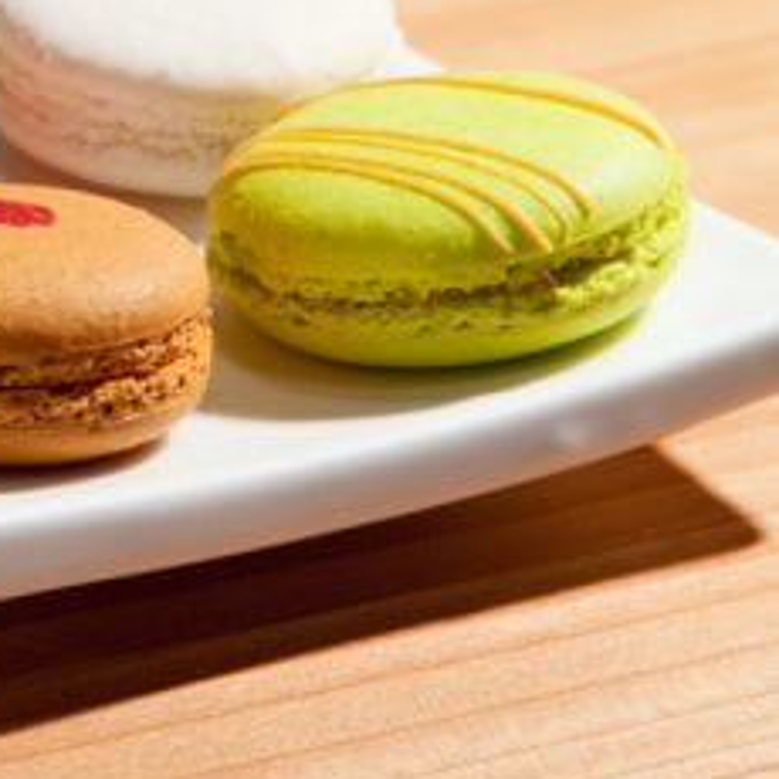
the macaron @ (448, 218) measured length ... 5 cm
viewer distance to the macaron @ (448, 218) ... 52 cm
